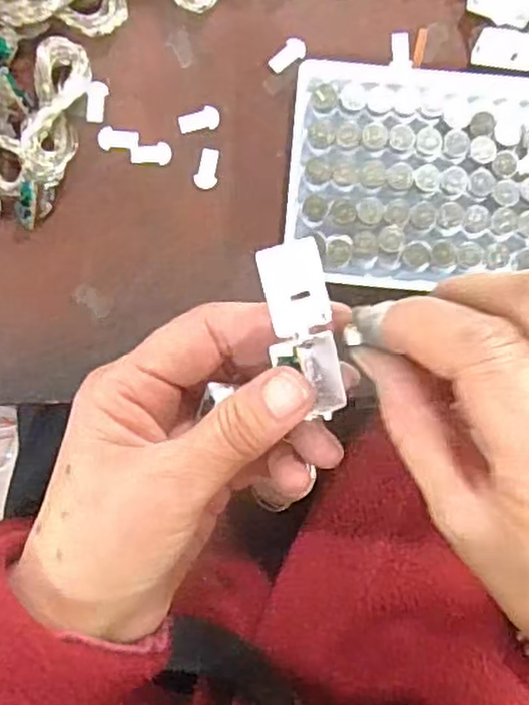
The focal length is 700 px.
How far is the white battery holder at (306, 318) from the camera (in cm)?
22.6
